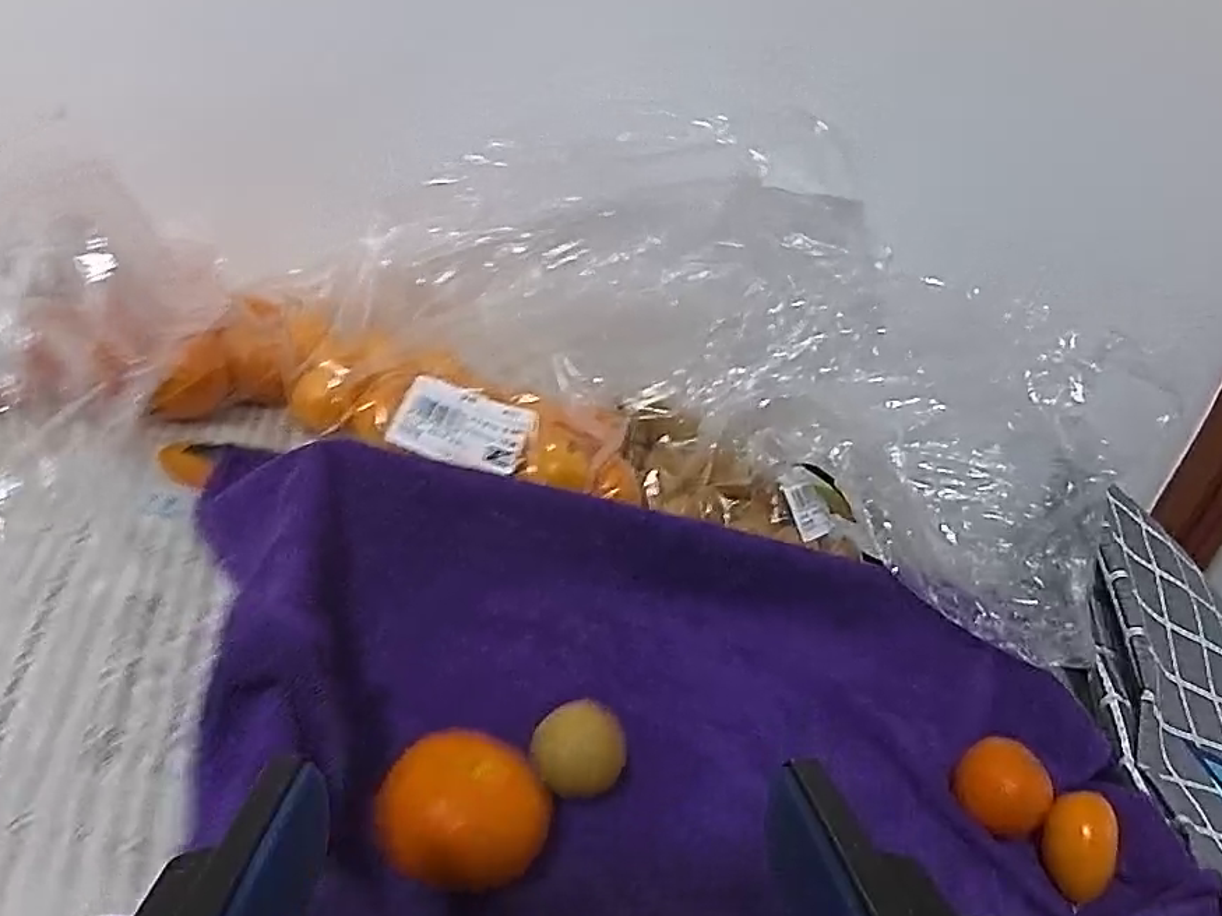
Q: Right or left: which direction should I push the purple towel @ <408, 599> to widen its gap from the photo's centre line?
A: Left
Q: Is the purple towel @ <408, 599> neither right of the centre nor in the exact middle of the photo?
A: Yes
